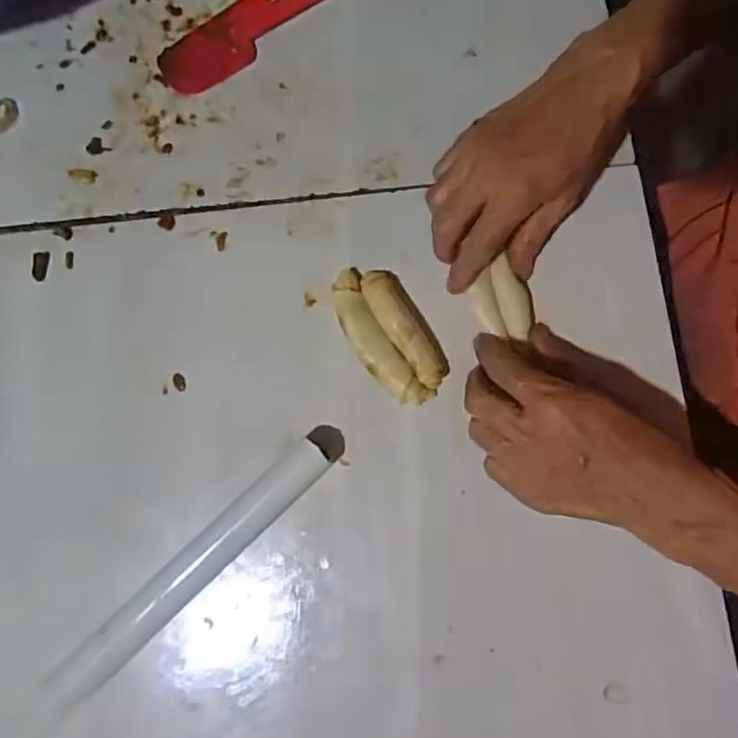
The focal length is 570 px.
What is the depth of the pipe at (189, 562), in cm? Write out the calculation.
Edge pixels: (55, 700), (340, 431)
Actual size ≈ 24.4 cm
Size in pixels = √((340 - 55)² + (700 - 431)²) = 392 px
Depth = focal length · actual size / size in pixels = 570 · 24.4 / 392 = 35.5 cm
